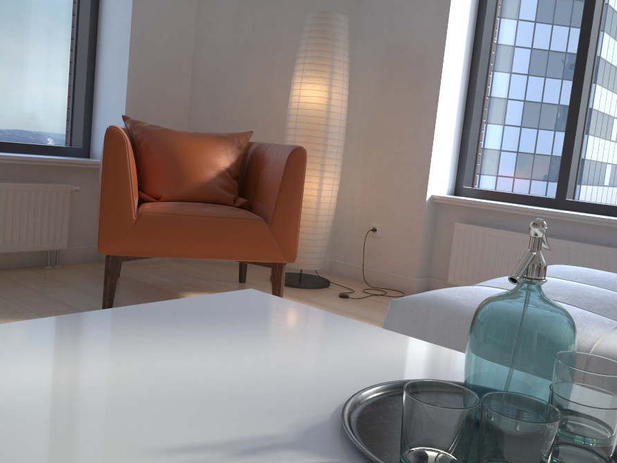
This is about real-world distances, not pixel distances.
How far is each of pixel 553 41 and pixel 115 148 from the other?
100 inches

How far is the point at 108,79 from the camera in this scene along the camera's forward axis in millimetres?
3626

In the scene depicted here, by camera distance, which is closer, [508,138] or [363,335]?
[363,335]

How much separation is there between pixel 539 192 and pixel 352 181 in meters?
1.13

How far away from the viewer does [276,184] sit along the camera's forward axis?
2802 millimetres

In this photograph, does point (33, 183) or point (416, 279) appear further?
point (416, 279)

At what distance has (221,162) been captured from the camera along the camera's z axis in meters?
3.04

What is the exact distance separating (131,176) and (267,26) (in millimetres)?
1710

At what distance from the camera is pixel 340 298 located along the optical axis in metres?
3.38

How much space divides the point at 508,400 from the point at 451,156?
3224 mm

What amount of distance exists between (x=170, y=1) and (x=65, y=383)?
3.30 metres

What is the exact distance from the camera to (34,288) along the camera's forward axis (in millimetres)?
2939

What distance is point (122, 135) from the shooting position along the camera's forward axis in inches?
99.8

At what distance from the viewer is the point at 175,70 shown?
374 centimetres

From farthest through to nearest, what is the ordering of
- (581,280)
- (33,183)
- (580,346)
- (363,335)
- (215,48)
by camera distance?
(215,48) → (33,183) → (581,280) → (580,346) → (363,335)

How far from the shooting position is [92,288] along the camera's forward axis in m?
3.05

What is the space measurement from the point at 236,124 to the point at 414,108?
43.7 inches

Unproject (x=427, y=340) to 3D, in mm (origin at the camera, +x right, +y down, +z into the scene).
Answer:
(296, 271, 1537)

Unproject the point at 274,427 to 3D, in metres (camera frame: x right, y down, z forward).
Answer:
(-0.04, 0.22, 0.71)

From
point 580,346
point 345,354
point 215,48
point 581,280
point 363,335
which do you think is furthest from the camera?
point 215,48

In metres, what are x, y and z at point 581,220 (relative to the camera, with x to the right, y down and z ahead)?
(1.38, -0.06, 3.11)

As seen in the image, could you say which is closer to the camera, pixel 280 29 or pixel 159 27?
pixel 159 27

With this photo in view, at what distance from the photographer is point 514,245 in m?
3.31
